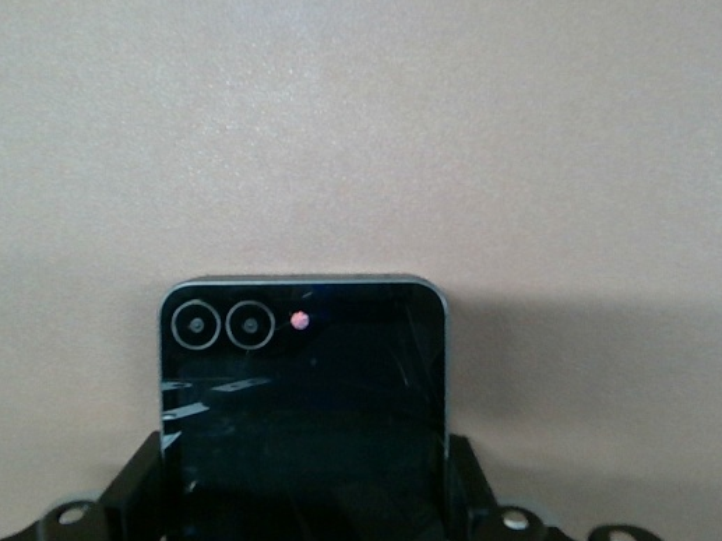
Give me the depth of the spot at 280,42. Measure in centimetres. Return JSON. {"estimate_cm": 14.6}
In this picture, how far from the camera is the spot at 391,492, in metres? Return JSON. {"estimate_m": 0.137}
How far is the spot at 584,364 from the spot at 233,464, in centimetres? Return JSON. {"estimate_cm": 9.7}
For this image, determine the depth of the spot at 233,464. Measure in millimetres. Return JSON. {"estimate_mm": 136}
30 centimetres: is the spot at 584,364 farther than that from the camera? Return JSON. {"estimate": false}
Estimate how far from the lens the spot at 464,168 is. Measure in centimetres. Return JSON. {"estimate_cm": 14.7}
